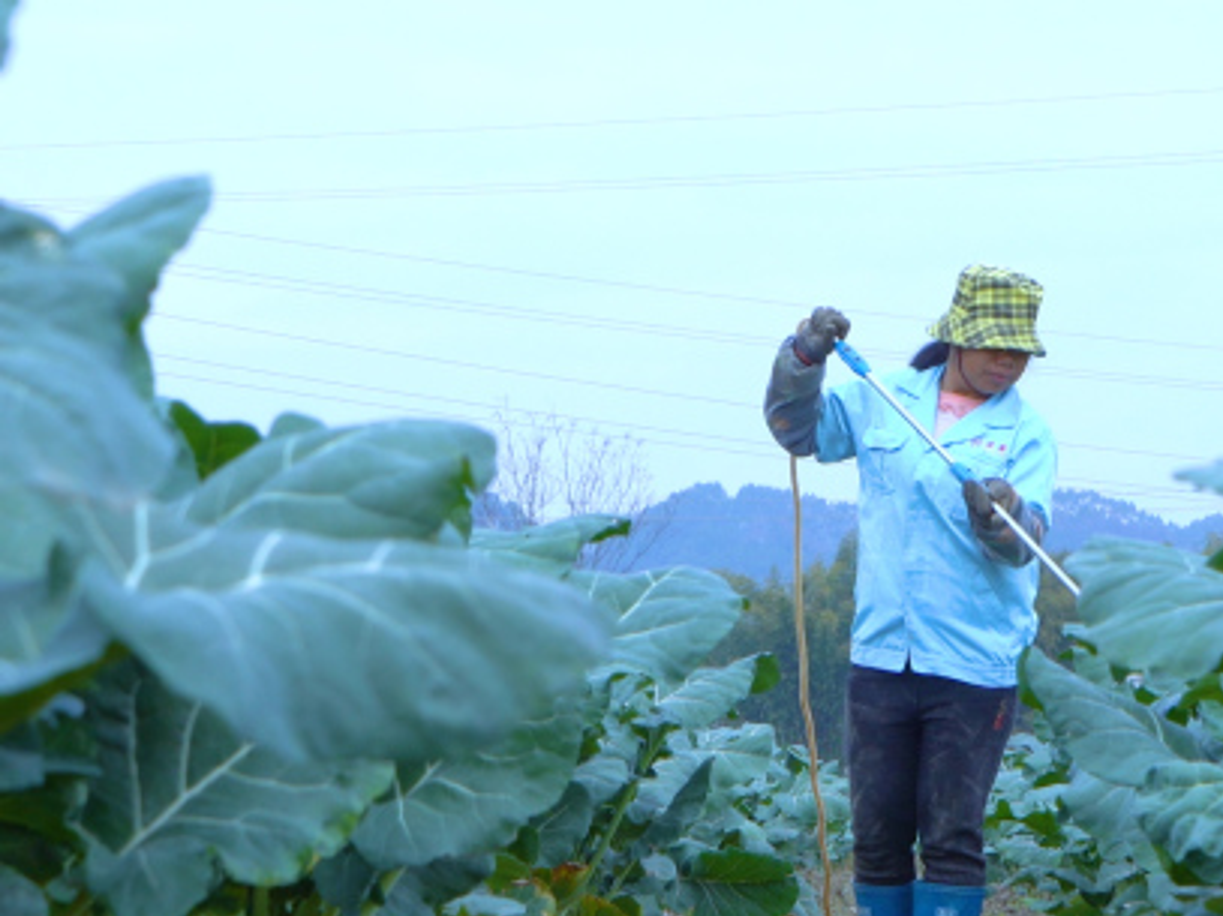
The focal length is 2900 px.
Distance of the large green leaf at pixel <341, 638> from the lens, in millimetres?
~2917 mm.
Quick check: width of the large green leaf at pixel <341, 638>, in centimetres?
~21.5 cm.
